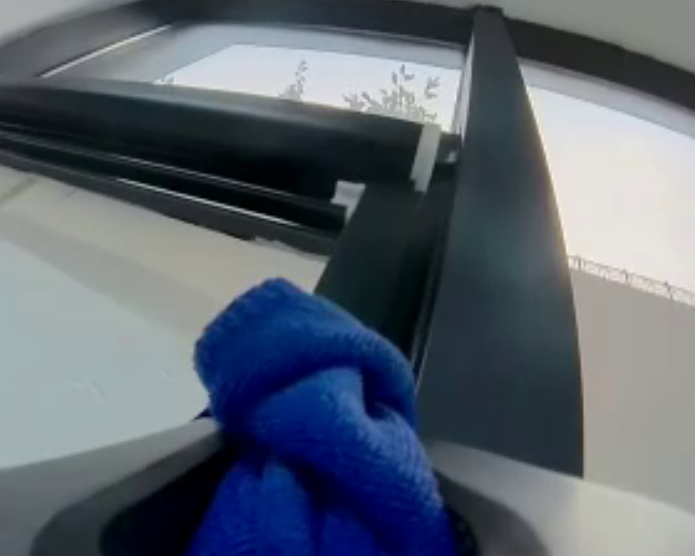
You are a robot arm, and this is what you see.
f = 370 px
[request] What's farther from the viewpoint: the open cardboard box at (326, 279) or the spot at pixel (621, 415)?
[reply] Can't see any open cardboard box
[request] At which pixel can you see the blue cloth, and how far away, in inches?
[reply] (311, 438), 2.9 inches
